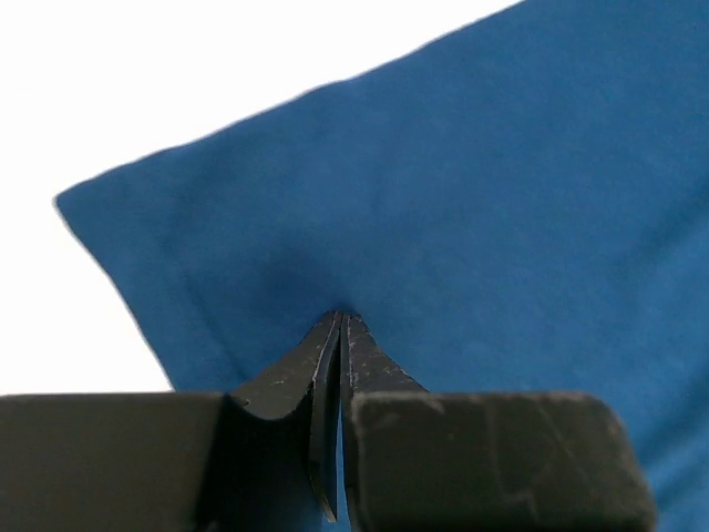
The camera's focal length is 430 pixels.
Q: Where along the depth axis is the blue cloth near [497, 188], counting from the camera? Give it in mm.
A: Depth: 138 mm.
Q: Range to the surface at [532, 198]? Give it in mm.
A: The camera is 139 mm from the surface at [532, 198].
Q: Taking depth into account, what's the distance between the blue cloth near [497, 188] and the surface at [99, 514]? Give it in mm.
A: I get 133 mm.
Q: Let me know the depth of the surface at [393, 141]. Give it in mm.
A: 139 mm, roughly.
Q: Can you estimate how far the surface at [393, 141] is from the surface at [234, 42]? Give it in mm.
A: Close to 58 mm.
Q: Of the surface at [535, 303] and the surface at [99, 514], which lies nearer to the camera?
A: Closer: the surface at [99, 514]
